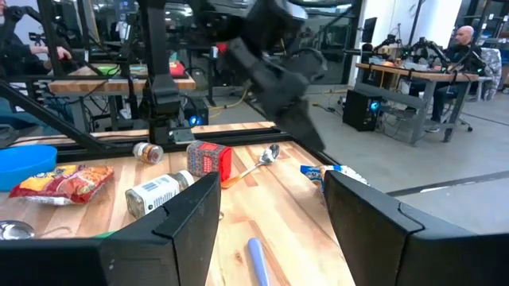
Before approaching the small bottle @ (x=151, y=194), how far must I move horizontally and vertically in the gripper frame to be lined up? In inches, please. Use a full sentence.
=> The sideways and vertical offset from the gripper's axis to the small bottle @ (x=151, y=194) is 6.8 in left and 6.5 in down.
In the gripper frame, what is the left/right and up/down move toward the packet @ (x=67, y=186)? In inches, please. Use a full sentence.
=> The in-plane displacement from the gripper axis to the packet @ (x=67, y=186) amounts to 12.2 in left and 6.2 in down.
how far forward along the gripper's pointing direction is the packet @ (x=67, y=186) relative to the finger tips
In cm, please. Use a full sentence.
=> The forward offset of the packet @ (x=67, y=186) from the gripper's fingertips along the tool axis is 26.5 cm.
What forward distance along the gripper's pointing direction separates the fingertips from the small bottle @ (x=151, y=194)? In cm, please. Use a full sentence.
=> The approach-axis offset between the TCP and the small bottle @ (x=151, y=194) is 25.6 cm.
